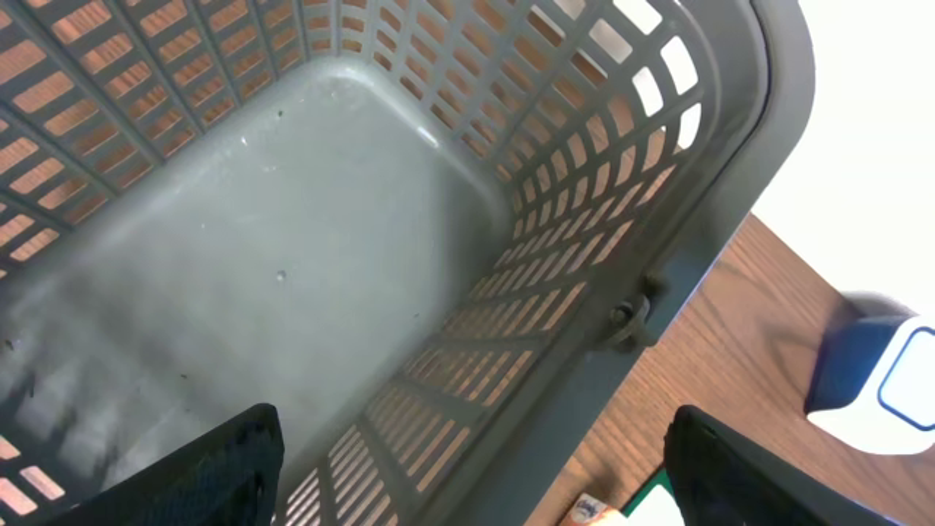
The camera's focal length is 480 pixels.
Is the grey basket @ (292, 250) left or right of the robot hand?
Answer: left
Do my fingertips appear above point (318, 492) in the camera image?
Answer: yes
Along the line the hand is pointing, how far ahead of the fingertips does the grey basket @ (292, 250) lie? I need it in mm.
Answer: 261 mm
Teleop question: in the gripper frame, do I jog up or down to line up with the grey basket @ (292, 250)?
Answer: down
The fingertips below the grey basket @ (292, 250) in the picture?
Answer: yes
